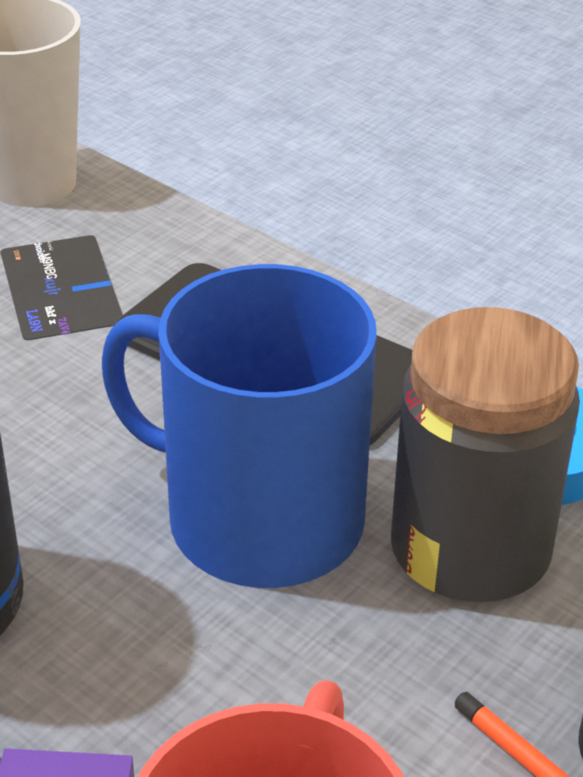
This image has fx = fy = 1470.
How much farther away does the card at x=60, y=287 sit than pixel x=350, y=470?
About 18.5 centimeters

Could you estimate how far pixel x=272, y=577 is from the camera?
About 62.9 centimeters

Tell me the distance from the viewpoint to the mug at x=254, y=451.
About 58.2 centimeters

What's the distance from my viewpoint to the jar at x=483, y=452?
About 56.6 centimeters

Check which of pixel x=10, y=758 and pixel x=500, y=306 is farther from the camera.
Pixel x=500, y=306

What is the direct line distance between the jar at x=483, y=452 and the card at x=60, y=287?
About 31.5 centimeters

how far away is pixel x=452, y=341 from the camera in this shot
About 58.5 centimeters

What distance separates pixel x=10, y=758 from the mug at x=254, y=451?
About 15.1 centimeters

